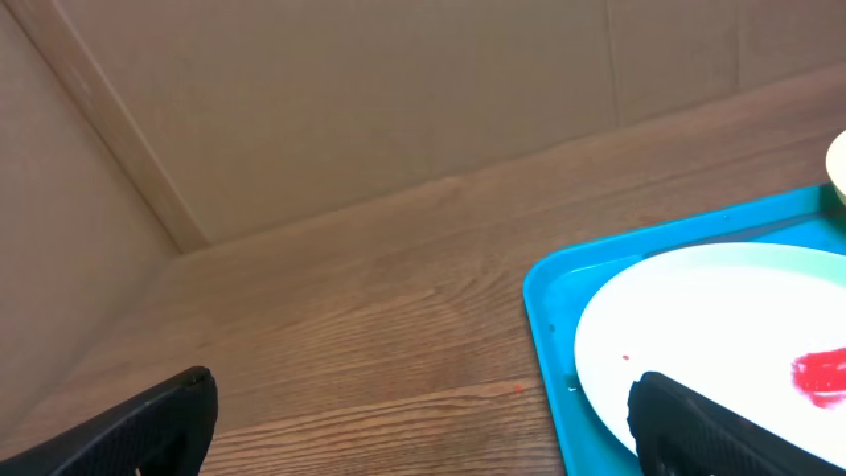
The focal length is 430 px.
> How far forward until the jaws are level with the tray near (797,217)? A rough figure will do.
Looks like 23 centimetres.
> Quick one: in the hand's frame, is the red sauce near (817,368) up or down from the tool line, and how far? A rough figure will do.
Move 9 centimetres down.
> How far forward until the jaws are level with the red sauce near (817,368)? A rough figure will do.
Looks like 10 centimetres.
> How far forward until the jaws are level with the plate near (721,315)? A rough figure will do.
Looks like 15 centimetres.
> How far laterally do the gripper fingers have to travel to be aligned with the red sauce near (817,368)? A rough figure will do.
About 21 centimetres to the right, I think.
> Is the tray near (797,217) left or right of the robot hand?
I'm going with right.
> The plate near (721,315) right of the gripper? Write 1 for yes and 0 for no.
1
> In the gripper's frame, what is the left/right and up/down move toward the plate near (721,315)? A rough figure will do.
It's 19 centimetres to the right and 9 centimetres down in the gripper's frame.
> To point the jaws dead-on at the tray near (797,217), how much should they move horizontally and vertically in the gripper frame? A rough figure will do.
In the gripper's own frame, pointing the fingers straight at the tray near (797,217) calls for a shift of 29 centimetres to the right and 6 centimetres down.
